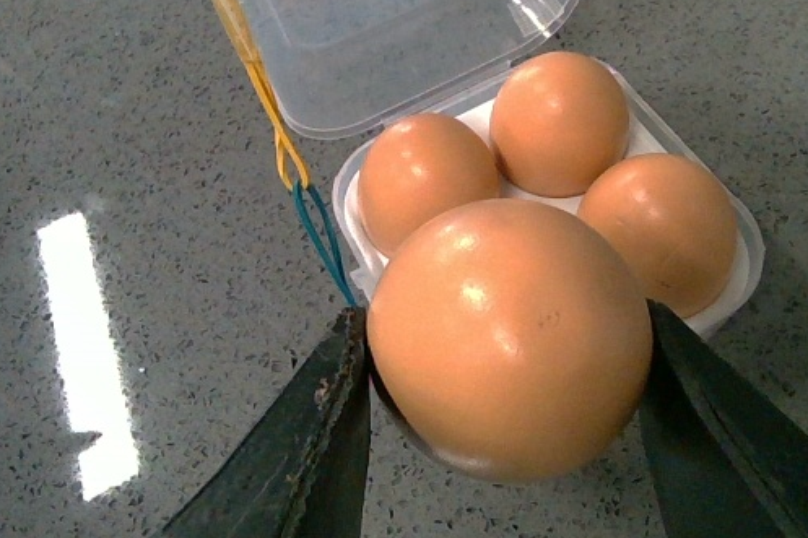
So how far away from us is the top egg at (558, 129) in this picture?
Looks like 178mm.
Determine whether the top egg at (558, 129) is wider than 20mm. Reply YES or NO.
YES
